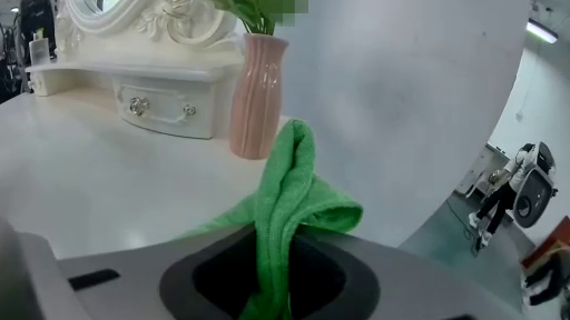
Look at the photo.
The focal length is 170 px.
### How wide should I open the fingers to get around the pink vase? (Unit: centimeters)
4.8

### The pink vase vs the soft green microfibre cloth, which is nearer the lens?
soft green microfibre cloth

